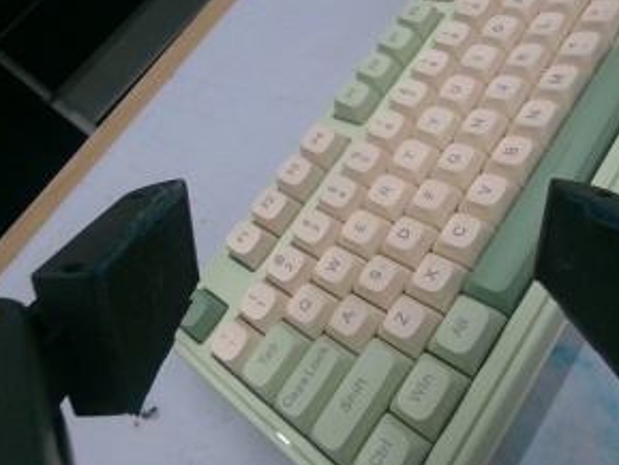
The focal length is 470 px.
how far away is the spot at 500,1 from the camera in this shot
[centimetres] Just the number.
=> 21
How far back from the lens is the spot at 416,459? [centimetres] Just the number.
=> 14
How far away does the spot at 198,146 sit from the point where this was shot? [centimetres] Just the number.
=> 34
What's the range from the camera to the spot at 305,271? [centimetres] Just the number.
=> 19
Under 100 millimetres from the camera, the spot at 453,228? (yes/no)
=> No
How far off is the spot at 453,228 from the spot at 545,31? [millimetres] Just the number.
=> 101
